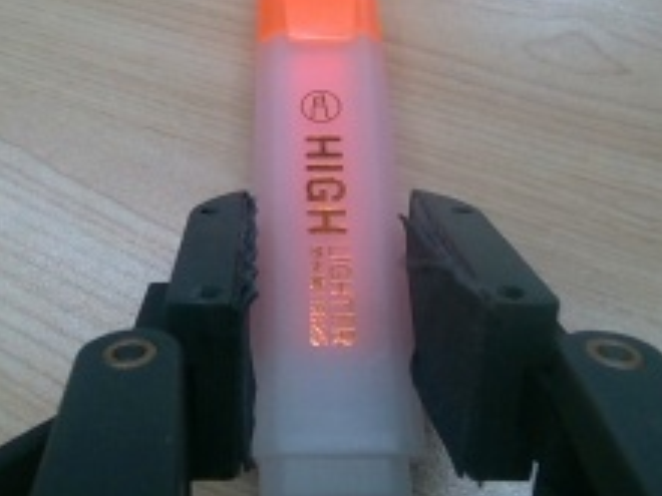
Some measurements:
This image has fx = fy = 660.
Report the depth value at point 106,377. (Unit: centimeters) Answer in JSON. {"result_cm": 6.5}
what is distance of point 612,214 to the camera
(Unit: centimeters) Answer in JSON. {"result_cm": 12.5}
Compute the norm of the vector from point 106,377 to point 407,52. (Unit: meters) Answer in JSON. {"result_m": 0.099}
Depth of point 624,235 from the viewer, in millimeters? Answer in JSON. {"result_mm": 123}
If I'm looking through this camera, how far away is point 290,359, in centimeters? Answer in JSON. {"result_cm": 8.2}
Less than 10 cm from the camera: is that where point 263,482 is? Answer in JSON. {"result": true}
